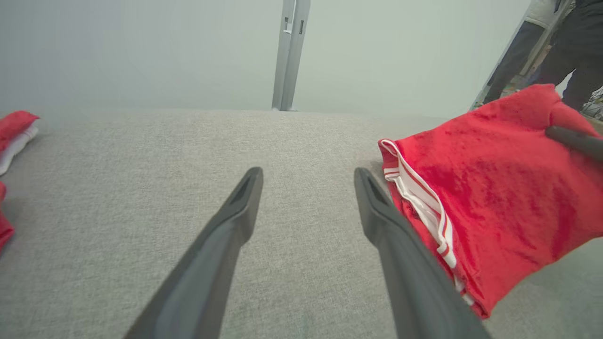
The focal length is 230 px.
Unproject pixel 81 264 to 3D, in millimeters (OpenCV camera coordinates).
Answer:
(-155, 73, 150)

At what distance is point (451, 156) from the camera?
0.244 m

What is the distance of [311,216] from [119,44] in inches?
24.31

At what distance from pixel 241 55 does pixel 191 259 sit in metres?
0.663

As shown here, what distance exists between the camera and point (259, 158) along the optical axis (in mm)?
281

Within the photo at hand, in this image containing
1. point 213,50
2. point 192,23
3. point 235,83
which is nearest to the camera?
point 192,23

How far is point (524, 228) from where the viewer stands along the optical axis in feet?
0.699

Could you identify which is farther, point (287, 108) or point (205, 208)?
point (287, 108)

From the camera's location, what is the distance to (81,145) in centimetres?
24.7

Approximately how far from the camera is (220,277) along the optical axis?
0.210 feet

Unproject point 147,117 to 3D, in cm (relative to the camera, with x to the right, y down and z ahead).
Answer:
(-23.0, -6.4, 33.1)

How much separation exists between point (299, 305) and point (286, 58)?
664mm

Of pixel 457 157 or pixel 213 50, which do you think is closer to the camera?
pixel 457 157

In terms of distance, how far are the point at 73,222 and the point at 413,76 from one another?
3.373 ft

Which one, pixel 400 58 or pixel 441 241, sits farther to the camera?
pixel 400 58

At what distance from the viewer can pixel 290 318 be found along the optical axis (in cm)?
15.3

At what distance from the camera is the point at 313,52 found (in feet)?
2.309

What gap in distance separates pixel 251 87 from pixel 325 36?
271 mm

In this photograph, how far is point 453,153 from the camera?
0.244 meters

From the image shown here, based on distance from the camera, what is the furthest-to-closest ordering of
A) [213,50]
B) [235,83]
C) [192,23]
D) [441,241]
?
[235,83]
[213,50]
[192,23]
[441,241]

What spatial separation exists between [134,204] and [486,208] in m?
0.333

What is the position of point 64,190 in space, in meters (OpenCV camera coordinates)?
(-0.215, 0.028, 0.194)

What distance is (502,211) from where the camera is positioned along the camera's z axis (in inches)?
8.70
